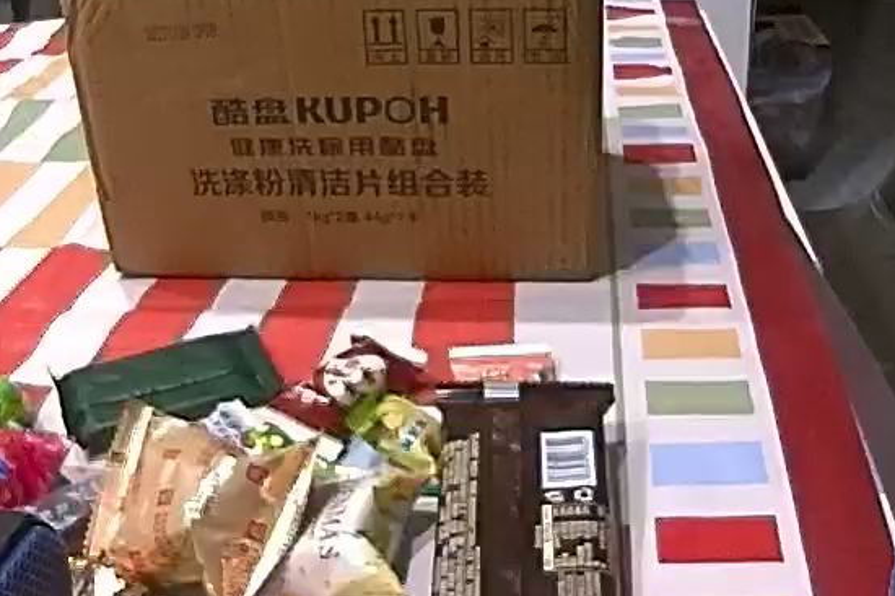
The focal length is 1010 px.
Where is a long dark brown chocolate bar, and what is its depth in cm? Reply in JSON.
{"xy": [526, 541], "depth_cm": 28.3}
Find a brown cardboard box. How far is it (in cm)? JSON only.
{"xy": [326, 87], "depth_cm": 40.2}
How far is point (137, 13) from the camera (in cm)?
39.1
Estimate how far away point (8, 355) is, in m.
0.41
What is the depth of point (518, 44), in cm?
38.7
